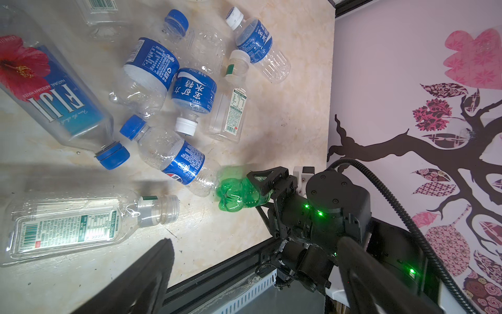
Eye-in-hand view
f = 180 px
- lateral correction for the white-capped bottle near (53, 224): left
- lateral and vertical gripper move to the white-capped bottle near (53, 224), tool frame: 199 millimeters to the left and 53 millimeters down
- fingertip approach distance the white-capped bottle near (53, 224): 66 millimeters
